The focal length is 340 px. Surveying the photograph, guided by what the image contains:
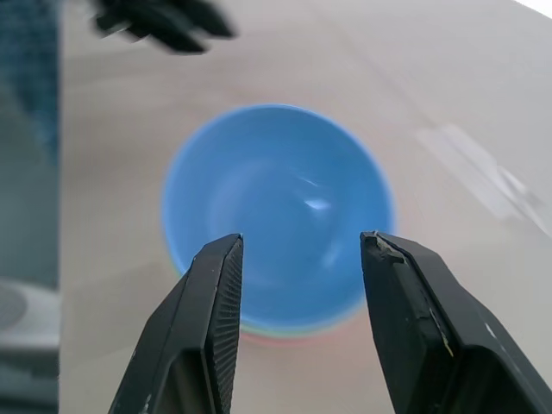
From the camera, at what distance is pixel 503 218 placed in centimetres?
30.3

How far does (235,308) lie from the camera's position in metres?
0.083

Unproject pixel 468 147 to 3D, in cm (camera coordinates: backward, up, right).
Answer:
(-35.4, 6.3, 20.8)

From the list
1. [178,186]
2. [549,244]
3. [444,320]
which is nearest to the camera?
[444,320]

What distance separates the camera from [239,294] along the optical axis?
9.0 cm

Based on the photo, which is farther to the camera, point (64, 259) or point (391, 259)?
point (64, 259)

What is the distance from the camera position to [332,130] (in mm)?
218

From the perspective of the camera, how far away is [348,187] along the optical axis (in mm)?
229

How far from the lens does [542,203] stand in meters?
0.315

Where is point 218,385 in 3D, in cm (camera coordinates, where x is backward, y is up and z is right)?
(-6.6, -3.5, -1.0)

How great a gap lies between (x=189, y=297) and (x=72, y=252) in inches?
9.57

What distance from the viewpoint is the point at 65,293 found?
247mm

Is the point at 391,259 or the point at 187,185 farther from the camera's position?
the point at 187,185

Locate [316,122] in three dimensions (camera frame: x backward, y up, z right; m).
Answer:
(-0.219, 0.054, 0.029)

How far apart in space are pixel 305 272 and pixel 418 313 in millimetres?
163

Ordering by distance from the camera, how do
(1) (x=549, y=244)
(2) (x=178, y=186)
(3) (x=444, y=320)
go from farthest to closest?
(1) (x=549, y=244) > (2) (x=178, y=186) > (3) (x=444, y=320)

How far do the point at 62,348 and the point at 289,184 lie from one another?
19.2 cm

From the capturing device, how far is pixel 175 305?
6.7 centimetres

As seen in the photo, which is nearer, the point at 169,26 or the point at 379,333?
the point at 379,333

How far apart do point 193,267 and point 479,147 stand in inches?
14.65

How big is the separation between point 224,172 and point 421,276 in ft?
0.566

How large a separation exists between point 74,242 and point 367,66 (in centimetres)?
38.2

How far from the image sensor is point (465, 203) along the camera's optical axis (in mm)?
311
